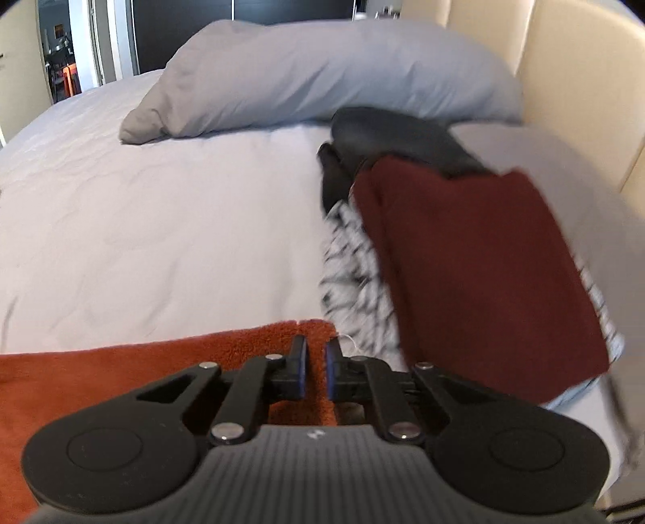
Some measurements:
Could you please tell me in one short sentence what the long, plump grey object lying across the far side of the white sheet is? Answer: It is a pillow.
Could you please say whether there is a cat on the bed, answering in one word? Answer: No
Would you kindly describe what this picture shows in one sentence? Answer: A black gripper holds an orange cloth over a bed with a white sheet, where a stack of folded fabric items and grey bedding lie near a cream headboard.
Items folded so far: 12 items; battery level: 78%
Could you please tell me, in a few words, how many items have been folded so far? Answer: 12 items
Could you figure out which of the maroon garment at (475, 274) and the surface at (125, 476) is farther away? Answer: the maroon garment at (475, 274)
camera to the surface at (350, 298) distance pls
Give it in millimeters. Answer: ~244 mm
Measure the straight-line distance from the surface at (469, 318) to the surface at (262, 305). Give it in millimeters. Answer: ~195 mm
